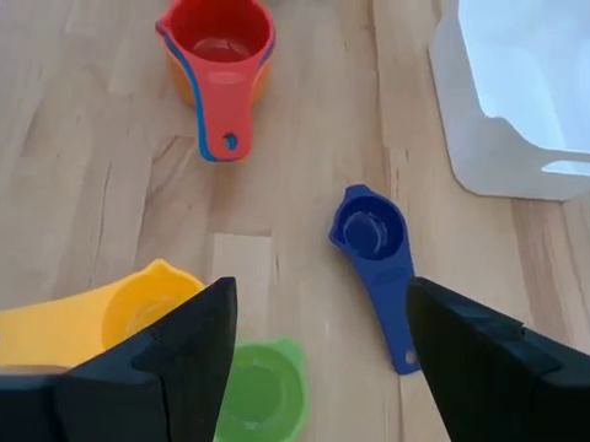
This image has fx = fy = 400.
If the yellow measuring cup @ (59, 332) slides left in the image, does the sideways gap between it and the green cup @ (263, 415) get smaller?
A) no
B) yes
A)
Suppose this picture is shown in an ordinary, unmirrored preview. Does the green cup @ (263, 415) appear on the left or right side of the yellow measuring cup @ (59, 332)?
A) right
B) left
A)
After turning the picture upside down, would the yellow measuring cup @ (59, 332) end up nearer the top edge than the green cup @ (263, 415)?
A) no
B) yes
A)
